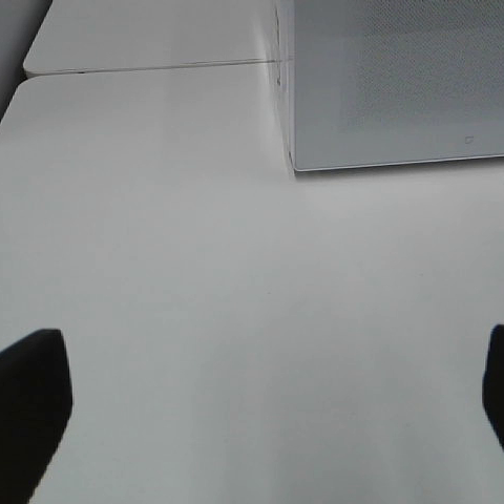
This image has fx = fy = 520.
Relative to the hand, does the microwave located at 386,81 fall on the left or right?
Right

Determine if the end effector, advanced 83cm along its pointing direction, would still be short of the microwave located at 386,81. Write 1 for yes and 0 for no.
0

